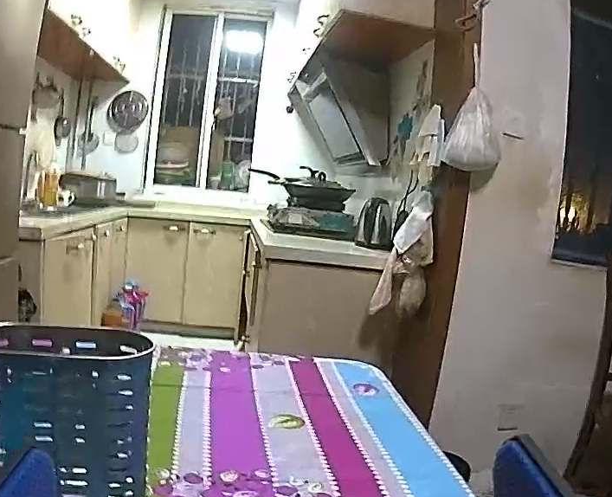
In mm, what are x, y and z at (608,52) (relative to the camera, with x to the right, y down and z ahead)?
(1174, -784, 1722)

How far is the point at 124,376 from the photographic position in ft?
1.213

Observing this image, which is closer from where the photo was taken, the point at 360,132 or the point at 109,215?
the point at 360,132

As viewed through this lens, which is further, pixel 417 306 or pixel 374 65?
pixel 374 65

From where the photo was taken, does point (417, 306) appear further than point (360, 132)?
No

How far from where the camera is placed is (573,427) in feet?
5.903

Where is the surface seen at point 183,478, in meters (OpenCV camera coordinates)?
(-0.114, 0.214, 0.455)

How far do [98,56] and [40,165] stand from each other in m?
0.740

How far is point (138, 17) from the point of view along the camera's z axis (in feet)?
11.139

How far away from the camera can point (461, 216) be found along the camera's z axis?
5.307ft

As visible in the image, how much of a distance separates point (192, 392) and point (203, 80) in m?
3.422

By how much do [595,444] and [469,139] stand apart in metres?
1.201

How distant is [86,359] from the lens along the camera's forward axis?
35.4cm

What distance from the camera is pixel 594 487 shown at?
1627 millimetres

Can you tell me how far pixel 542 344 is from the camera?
5.658ft

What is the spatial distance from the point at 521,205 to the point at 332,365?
1100 mm

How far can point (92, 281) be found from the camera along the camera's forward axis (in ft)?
8.034

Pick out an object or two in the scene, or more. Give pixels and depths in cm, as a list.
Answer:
- holder [61,412]: 35.4 cm
